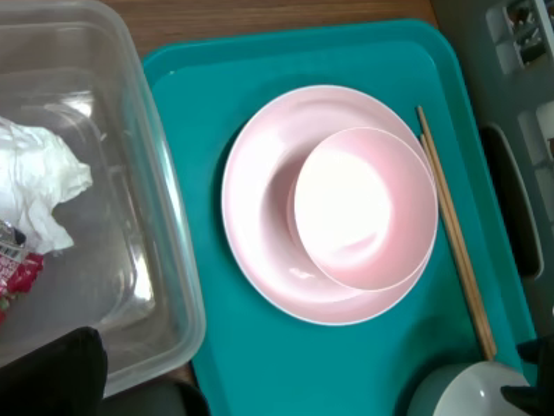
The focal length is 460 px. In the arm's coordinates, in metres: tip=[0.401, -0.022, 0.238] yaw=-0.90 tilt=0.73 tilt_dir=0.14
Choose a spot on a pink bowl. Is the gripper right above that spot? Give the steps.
Pink bowl: pixel (364, 189)
Going straight down, the gripper lands at: (199, 300)
Error right in the picture ≈ 0.145 m
Error up in the picture ≈ 0.081 m
Picture right, in the arm's axes = (cos(yaw), sin(yaw)) = (cos(-0.90), sin(-0.90)) = (0.622, -0.783)
Picture up, in the arm's axes = (-sin(yaw), cos(yaw)) = (0.783, 0.622)
Move = error right * picture right + error up * picture up = 0.145 * (0.622, -0.783) + 0.081 * (0.783, 0.622) = (0.154, -0.063) m
Target = tip + move = (0.401, -0.022) + (0.154, -0.063) = (0.555, -0.085) m
Distance to move = sqrt(0.154^2 + (-0.063)^2) = 0.166 m
Lined up (within 0.02 m)? 0.166 >= 0.02, so no
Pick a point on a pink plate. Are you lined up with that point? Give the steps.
Pink plate: pixel (324, 109)
Going straight down, the gripper lands at: (199, 300)
Error right in the picture ≈ 0.105 m
Error up in the picture ≈ 0.142 m
Picture right, in the arm's axes = (cos(yaw), sin(yaw)) = (cos(-0.90), sin(-0.90)) = (0.622, -0.783)
Picture up, in the arm's axes = (-sin(yaw), cos(yaw)) = (0.783, 0.622)
Move = error right * picture right + error up * picture up = 0.105 * (0.622, -0.783) + 0.142 * (0.783, 0.622) = (0.176, 0.006) m
Target = tip + move = (0.401, -0.022) + (0.176, 0.006) = (0.577, -0.016) m
Distance to move = sqrt(0.176^2 + 0.006^2) = 0.176 m
Lined up (within 0.02 m)? 0.176 >= 0.02, so no
